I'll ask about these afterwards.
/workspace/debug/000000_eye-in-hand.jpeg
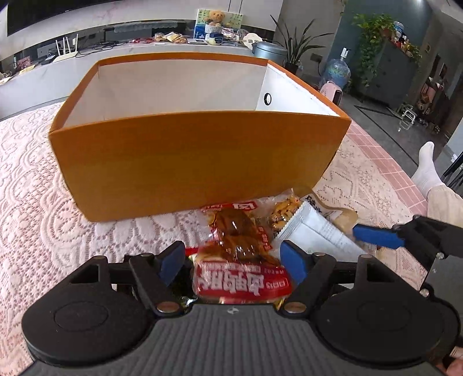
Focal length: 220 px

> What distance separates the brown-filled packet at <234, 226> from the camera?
189 millimeters
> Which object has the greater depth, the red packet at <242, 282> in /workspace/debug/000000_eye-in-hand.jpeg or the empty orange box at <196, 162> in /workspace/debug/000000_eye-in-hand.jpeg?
the empty orange box
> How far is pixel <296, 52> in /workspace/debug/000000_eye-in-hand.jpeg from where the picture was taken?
1610 millimeters
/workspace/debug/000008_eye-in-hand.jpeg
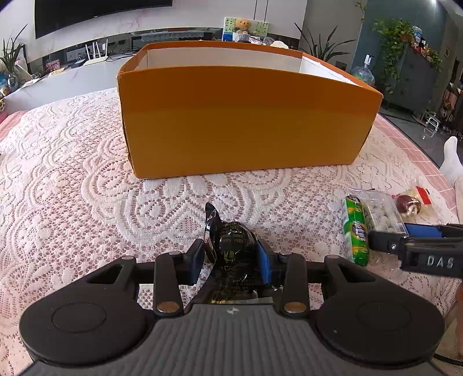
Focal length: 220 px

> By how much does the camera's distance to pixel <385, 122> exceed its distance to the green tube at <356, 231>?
303 millimeters
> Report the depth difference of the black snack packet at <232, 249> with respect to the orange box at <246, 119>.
-63 millimeters
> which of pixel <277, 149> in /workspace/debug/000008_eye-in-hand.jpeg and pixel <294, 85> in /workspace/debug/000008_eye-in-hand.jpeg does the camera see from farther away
pixel <277, 149> in /workspace/debug/000008_eye-in-hand.jpeg
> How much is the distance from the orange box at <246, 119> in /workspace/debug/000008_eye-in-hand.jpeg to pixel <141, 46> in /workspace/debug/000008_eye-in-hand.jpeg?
1838 millimeters
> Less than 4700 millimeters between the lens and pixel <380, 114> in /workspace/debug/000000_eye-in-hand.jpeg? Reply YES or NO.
YES
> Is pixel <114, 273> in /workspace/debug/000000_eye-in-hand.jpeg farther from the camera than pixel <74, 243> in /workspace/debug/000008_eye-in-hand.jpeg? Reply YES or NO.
NO
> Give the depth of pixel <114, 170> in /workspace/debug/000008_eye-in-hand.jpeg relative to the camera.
225 millimeters
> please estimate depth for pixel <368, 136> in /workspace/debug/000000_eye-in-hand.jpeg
493 millimeters
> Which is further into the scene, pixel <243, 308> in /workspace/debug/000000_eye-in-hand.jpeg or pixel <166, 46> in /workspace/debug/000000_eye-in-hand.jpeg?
pixel <166, 46> in /workspace/debug/000000_eye-in-hand.jpeg
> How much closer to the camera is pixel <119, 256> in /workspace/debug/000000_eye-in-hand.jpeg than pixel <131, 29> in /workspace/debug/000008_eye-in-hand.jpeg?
1028 millimeters
